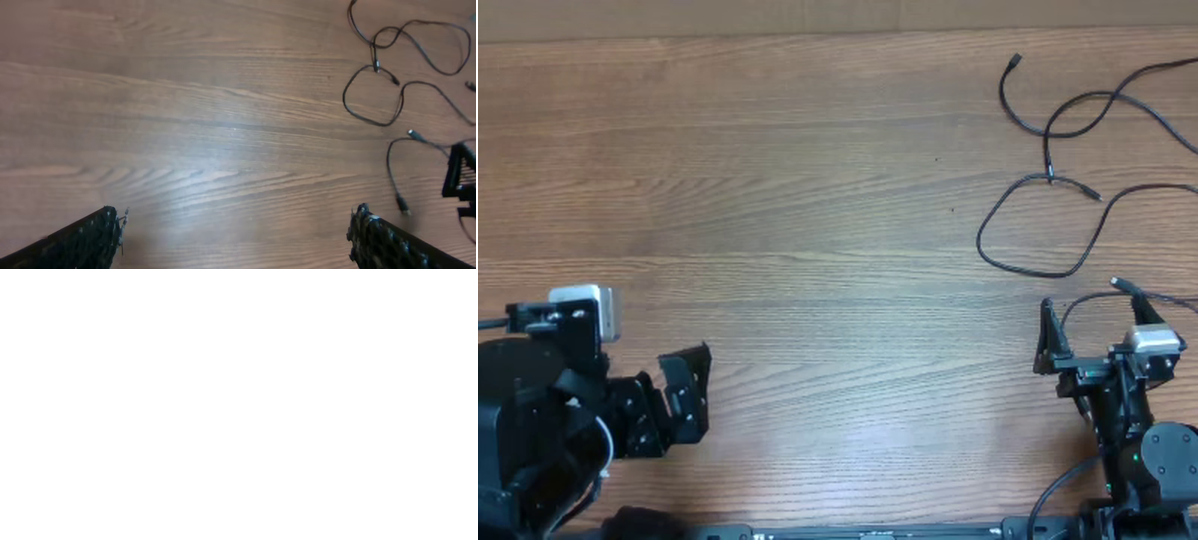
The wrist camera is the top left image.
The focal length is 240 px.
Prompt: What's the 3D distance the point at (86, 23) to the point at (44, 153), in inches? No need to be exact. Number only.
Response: 9

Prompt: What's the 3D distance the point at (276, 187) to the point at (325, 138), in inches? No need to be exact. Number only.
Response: 6

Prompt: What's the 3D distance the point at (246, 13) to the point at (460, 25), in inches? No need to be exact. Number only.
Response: 30

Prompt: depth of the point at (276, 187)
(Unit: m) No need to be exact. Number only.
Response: 0.45

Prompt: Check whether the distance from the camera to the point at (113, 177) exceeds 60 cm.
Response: nope

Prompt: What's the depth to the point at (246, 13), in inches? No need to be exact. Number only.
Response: 21

